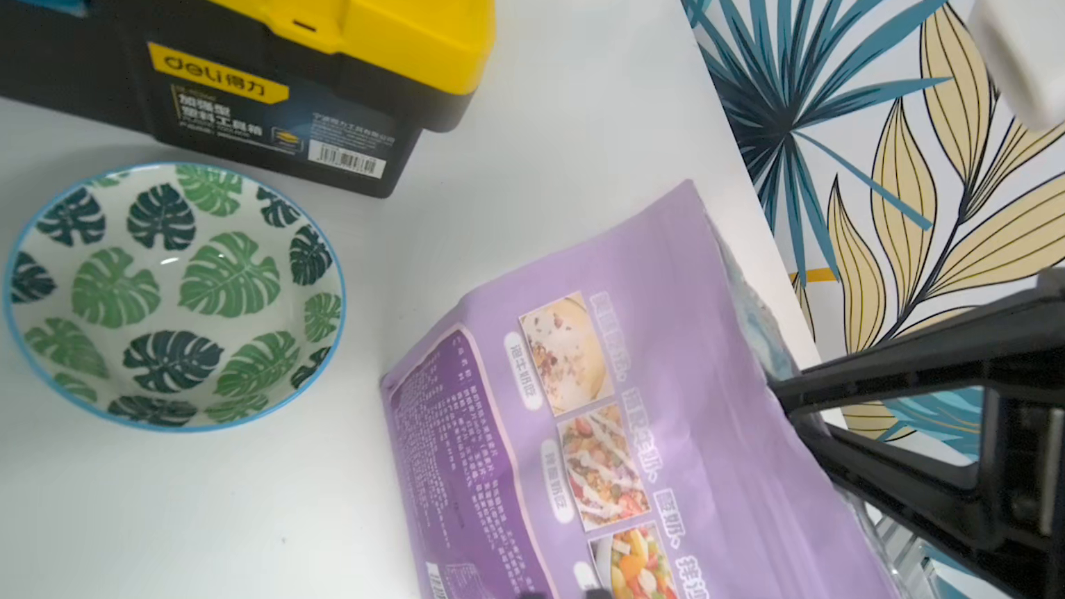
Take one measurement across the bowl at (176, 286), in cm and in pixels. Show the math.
Real span ≈ 12.0 cm
Opposite edges: (174, 163), (174, 430)
Apparent span = 430 - 163 = 267 px
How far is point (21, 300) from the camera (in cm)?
18.4
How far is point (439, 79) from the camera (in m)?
0.217
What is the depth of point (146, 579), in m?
0.220
